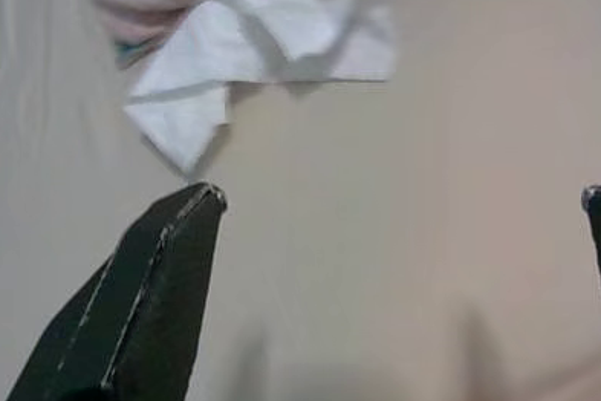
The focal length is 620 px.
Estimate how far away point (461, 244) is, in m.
0.231
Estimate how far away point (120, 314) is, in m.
0.072
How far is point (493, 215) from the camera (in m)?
0.229
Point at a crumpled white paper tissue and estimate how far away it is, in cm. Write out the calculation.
Location: (260, 51)
Endpoints: (132, 117), (360, 6)
Size in pixels = √((360 - 132)² + (117 - 6)²) = 254 px
Real size ≈ 12.6 cm
Depth = focal length × real size / size in pixels = 620 × 12.6 / 254 = 30.8 cm
